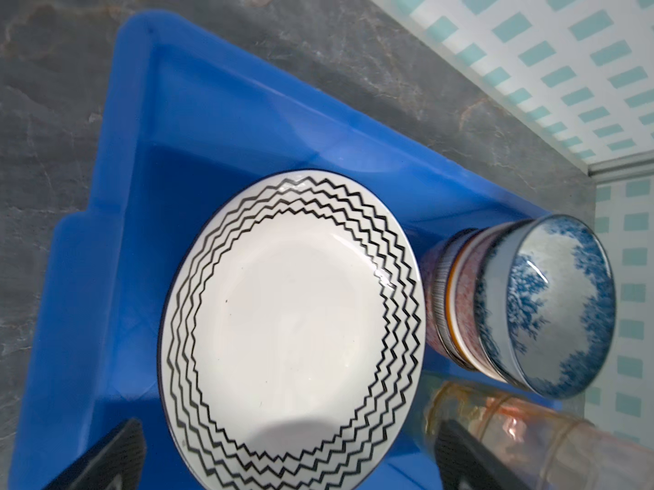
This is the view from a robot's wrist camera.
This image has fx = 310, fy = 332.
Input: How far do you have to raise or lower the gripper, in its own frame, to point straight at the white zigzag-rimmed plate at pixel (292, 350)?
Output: 6.7 centimetres down
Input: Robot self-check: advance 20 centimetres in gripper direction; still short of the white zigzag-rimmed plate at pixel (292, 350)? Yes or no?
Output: no
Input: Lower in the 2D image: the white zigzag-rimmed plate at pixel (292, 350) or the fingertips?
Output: the fingertips
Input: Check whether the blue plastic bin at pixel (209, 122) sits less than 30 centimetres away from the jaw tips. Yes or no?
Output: yes
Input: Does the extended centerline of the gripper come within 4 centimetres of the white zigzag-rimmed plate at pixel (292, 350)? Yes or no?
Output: no
